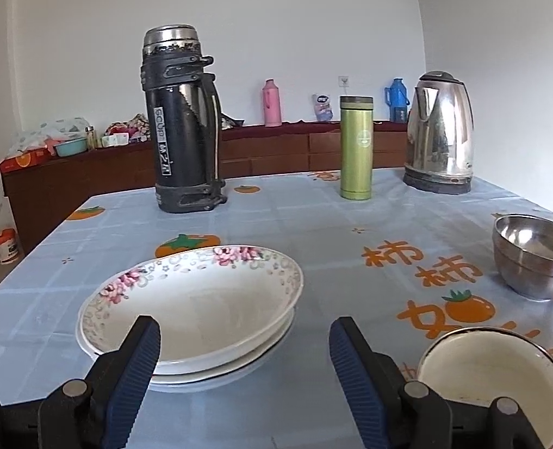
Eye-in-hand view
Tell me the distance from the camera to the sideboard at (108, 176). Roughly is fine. 214 centimetres
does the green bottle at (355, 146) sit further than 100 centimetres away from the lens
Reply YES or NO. NO
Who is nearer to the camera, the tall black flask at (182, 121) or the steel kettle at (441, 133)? the tall black flask
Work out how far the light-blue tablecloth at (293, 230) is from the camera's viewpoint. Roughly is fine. 47 centimetres
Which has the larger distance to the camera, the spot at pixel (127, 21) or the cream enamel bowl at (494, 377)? the spot at pixel (127, 21)
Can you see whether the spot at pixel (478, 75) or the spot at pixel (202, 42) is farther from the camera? the spot at pixel (202, 42)
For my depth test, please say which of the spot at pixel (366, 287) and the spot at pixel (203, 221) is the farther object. the spot at pixel (203, 221)
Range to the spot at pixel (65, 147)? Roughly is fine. 210 centimetres
